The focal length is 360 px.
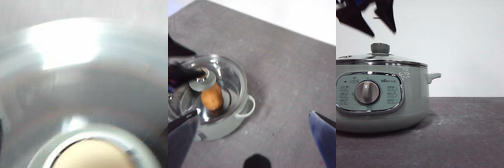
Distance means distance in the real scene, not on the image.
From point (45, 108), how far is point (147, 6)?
0.231 m

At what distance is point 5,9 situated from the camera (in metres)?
0.451

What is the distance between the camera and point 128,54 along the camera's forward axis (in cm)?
27.4

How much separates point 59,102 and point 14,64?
4.8cm

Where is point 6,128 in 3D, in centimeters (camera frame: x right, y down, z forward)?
(-5.7, 3.3, 27.5)

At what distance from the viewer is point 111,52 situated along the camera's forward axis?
10.79 inches

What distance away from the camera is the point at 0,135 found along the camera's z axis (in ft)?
0.423

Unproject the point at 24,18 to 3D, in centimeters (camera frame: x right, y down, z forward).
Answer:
(-7.3, -8.1, 44.4)

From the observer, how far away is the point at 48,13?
447 millimetres

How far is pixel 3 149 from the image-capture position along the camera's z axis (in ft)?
0.915

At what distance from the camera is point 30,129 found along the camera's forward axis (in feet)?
0.932

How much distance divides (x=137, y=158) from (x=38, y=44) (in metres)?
0.124

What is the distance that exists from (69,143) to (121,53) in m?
0.117

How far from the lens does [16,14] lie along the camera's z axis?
1.468ft

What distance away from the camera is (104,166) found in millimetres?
170

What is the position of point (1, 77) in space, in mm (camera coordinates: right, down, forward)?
(-58, -4, 259)
